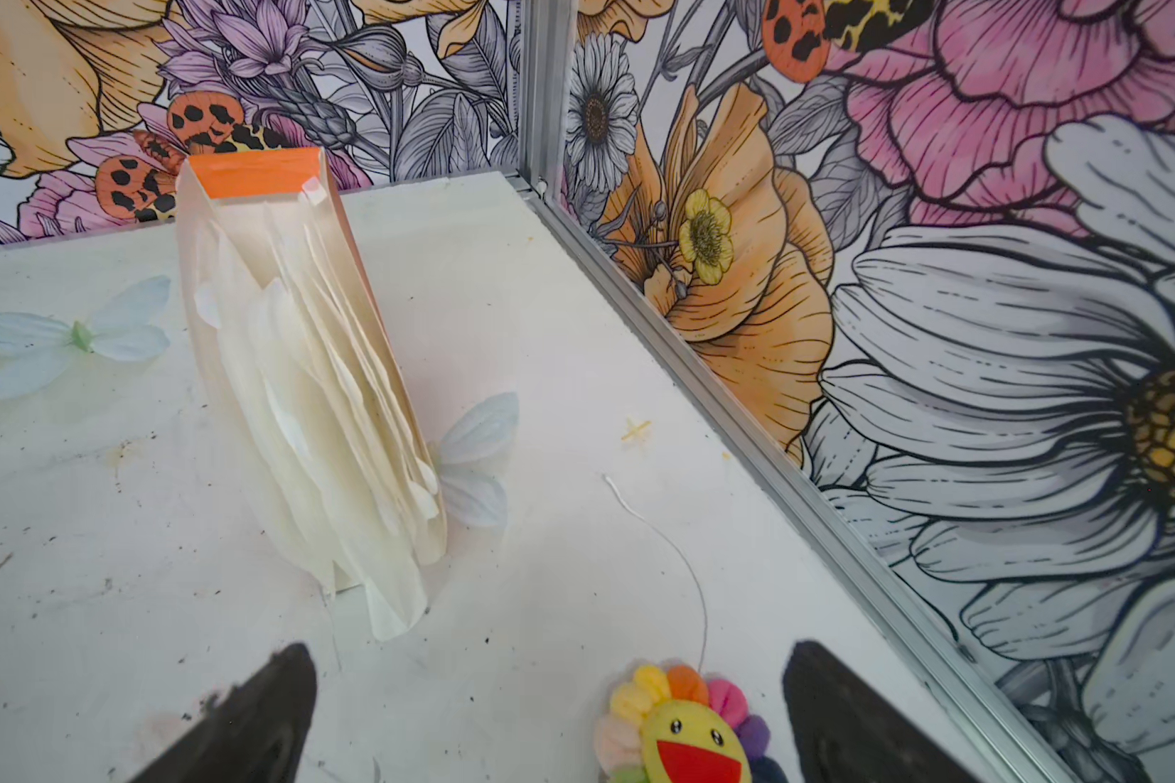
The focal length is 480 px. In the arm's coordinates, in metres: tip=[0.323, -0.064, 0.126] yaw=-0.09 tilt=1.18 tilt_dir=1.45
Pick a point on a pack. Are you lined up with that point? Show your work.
Pack: pixel (311, 402)
Where the gripper would land if lowered straight down: (525, 753)
Gap right in the image ≈ -0.081 m
Gap up in the image ≈ 0.088 m
Image right, in the arm's axes = (cos(yaw), sin(yaw)) = (cos(-0.09), sin(-0.09)) = (0.996, -0.090)
Image up, in the arm's axes = (-sin(yaw), cos(yaw)) = (0.090, 0.996)
Move = gap right × image right + gap up × image up = -0.081 × (0.996, -0.090) + 0.088 × (0.090, 0.996) = (-0.073, 0.095) m
Target = tip + move = (0.323, -0.064) + (-0.073, 0.095) = (0.250, 0.031) m
Length of the move = √((-0.073)² + 0.095²) = 0.120 m
Lined up (within 0.02 m)? 0.120 ≥ 0.02, so no
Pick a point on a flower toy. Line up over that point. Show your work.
Flower toy: pixel (684, 738)
Where the gripper would land if lowered straight down: (525, 753)
Gap right in the image ≈ 0.059 m
Gap up in the image ≈ 0.002 m
Image right, in the arm's axes = (cos(yaw), sin(yaw)) = (cos(-0.09), sin(-0.09)) = (0.996, -0.090)
Image up, in the arm's axes = (-sin(yaw), cos(yaw)) = (0.090, 0.996)
Move = gap right × image right + gap up × image up = 0.059 × (0.996, -0.090) + 0.002 × (0.090, 0.996) = (0.059, -0.003) m
Target = tip + move = (0.323, -0.064) + (0.059, -0.003) = (0.382, -0.067) m
Length of the move = √(0.059² + (-0.003)²) = 0.059 m
Lined up already (within 0.02 m)? 0.059 ≥ 0.02, so no
